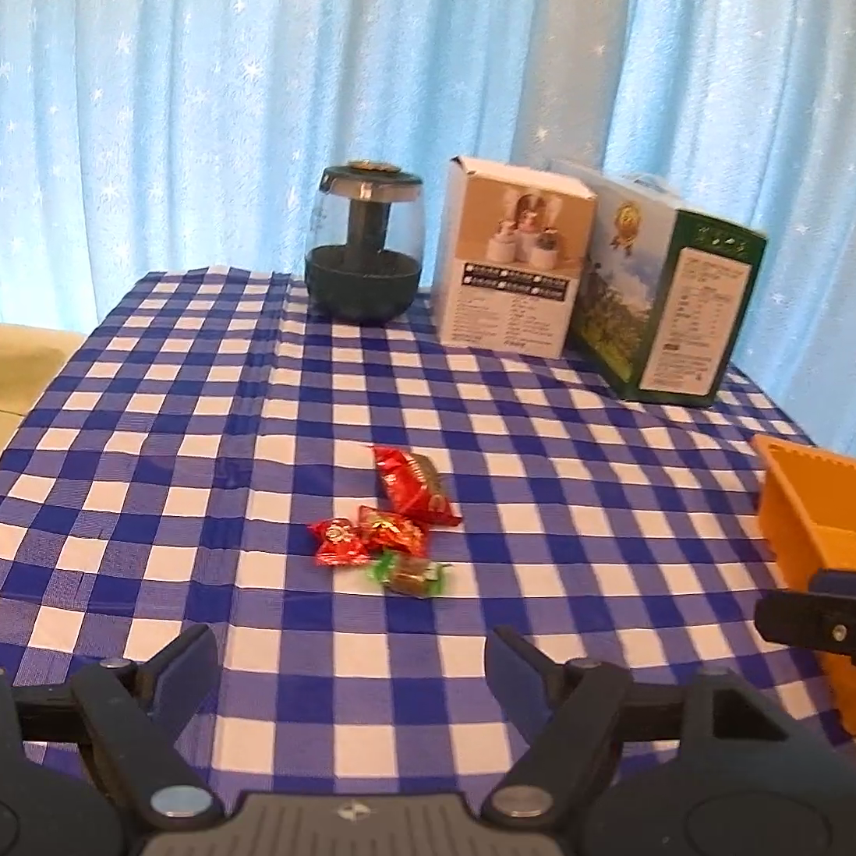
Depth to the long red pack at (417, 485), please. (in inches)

14.1 inches

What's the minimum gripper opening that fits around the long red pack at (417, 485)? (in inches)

1.5 inches

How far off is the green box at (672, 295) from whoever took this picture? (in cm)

45.9 centimetres

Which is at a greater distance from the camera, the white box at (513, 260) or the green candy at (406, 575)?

the white box

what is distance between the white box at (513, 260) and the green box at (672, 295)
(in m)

0.160 metres

